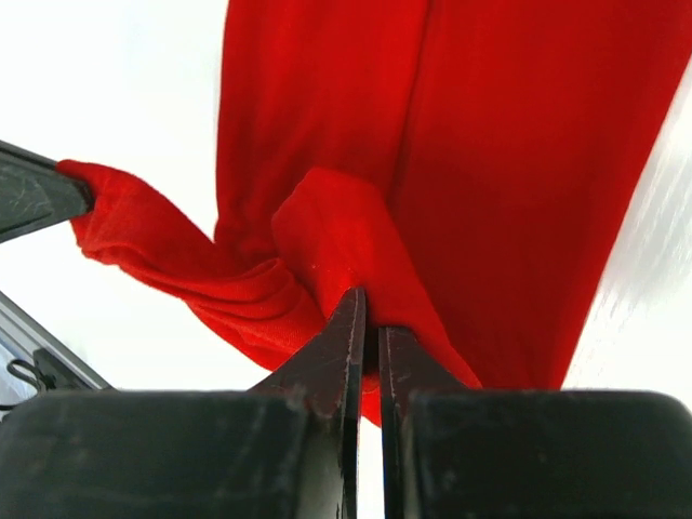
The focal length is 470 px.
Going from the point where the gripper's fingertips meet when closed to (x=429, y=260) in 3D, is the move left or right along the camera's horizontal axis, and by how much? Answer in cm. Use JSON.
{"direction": "right", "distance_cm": 2.9}

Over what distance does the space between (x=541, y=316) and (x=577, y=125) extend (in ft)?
0.255

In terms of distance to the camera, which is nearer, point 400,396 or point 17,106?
point 400,396

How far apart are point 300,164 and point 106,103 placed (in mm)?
209

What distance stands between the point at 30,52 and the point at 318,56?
12.88 inches

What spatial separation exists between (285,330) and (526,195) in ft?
0.354

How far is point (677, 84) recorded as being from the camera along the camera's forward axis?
148mm

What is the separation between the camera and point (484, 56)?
18.0 centimetres

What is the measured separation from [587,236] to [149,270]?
0.543 ft

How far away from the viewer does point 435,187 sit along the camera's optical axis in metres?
0.204

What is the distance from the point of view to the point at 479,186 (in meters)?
0.193

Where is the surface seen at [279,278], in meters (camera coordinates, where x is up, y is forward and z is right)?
(-0.007, 0.173, -0.024)

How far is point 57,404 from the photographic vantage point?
3.6 centimetres

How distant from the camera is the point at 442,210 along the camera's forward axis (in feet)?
0.670

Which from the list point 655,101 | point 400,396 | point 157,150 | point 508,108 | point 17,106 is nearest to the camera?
point 400,396

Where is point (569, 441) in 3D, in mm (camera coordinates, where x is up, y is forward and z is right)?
(-13, 31, 15)

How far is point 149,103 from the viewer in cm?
33.3

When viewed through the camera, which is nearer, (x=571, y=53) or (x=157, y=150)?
(x=571, y=53)

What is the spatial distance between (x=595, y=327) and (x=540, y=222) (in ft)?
0.163

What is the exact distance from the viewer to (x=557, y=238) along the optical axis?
18.1 cm

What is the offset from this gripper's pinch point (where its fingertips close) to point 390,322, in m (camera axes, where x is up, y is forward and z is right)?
(0.001, -0.025, 0.003)

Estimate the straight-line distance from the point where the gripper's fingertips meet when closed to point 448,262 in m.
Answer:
0.069

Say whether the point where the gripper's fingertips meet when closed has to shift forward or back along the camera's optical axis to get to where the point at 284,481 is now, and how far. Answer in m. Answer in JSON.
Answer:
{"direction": "back", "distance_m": 0.114}

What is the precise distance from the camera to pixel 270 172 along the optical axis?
0.258m

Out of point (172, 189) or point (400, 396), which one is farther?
point (172, 189)

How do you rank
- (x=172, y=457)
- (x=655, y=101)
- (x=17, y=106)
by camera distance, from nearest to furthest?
(x=172, y=457)
(x=655, y=101)
(x=17, y=106)

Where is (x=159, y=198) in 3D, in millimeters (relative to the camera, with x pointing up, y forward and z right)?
(24, 192, -74)
